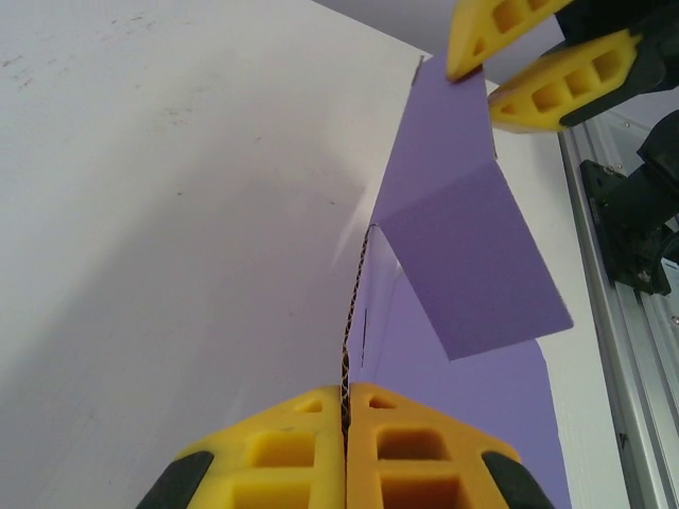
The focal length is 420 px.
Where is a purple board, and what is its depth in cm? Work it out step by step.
Pixel: (447, 212)
Endpoints: (384, 235), (509, 190)
Apparent span = √((509 − 384)² + (235 − 190)²) = 133 px
True span ≈ 4.1 cm
Distance from the camera = focal length × true span ÷ apparent span = 420 × 4.1 ÷ 133 = 12.9 cm
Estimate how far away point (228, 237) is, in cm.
31.3
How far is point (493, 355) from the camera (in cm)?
31.2
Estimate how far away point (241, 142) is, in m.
0.379
